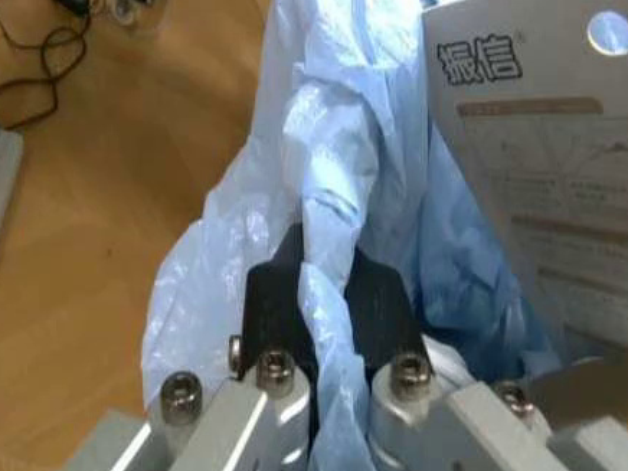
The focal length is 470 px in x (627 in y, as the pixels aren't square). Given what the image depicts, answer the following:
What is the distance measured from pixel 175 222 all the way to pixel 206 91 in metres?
0.388

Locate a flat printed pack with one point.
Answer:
(598,164)

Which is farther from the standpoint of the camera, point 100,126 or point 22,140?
point 100,126

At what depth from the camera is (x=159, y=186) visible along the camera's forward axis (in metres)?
1.065

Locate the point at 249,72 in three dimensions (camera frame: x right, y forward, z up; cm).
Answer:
(-19.9, 143.0, 37.5)

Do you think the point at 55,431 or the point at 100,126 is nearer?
the point at 55,431

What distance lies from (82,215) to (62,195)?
0.177 feet

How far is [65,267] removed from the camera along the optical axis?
2.838 feet

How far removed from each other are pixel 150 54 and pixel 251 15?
440mm

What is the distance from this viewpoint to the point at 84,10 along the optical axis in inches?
47.49

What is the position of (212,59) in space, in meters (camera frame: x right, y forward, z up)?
(-0.304, 1.376, 0.392)

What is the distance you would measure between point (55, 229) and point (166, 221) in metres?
0.231

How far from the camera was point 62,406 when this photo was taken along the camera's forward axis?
0.749m

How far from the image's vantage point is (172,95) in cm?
122.7

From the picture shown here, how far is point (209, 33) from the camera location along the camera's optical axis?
4.697ft

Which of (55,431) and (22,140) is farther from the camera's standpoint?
(22,140)

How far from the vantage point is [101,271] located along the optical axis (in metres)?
0.896

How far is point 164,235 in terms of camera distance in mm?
1009
